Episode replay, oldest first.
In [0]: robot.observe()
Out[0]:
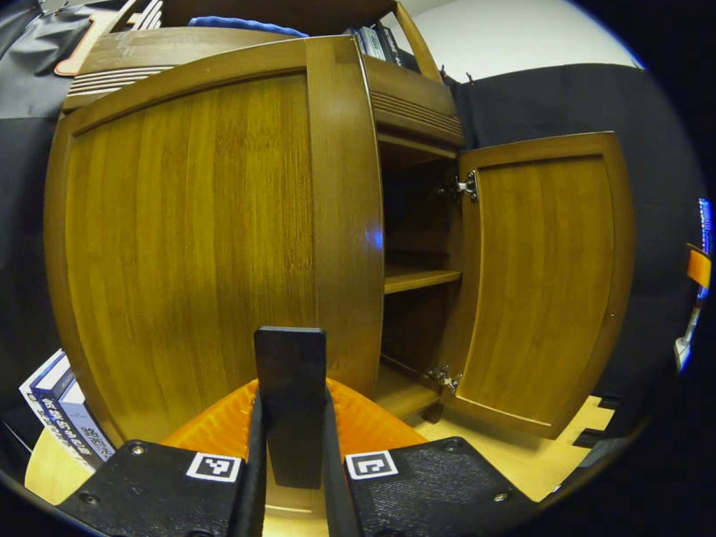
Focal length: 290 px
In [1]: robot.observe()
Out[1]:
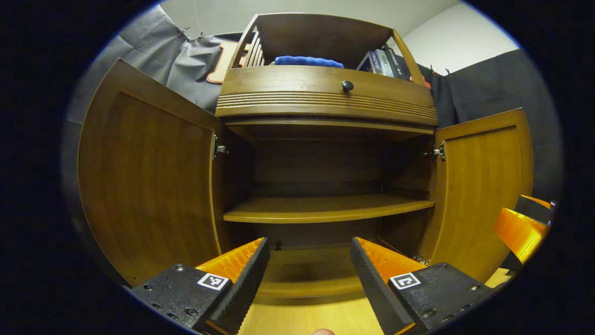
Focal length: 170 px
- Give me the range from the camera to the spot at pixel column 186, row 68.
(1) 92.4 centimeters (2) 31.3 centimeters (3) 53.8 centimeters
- 3
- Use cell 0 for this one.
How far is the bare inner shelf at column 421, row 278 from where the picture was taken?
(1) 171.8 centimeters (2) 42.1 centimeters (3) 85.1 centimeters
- 2
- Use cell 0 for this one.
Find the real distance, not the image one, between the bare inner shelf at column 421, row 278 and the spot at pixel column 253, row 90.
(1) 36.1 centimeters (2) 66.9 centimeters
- 1
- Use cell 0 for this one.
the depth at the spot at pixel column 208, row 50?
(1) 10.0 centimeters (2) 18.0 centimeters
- 2
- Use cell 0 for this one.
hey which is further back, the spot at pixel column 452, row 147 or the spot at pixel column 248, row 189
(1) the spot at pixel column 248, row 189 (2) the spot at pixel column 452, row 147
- 2
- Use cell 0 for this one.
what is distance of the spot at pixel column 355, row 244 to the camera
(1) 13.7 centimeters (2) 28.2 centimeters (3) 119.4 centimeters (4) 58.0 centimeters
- 1
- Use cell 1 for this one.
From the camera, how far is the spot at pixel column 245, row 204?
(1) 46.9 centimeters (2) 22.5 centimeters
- 1
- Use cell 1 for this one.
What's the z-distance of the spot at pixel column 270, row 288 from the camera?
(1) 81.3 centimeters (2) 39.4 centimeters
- 2
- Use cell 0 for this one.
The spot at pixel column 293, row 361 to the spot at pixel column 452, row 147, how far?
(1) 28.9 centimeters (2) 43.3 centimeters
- 2
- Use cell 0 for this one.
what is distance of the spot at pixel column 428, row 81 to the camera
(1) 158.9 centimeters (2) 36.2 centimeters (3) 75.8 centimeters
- 2
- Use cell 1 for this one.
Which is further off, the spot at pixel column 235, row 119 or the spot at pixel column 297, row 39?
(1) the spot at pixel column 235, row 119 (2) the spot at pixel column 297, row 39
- 2
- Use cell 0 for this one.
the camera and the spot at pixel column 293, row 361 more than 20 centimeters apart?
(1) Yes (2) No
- 2
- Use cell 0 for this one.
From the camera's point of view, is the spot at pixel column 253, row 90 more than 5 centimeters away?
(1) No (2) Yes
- 2
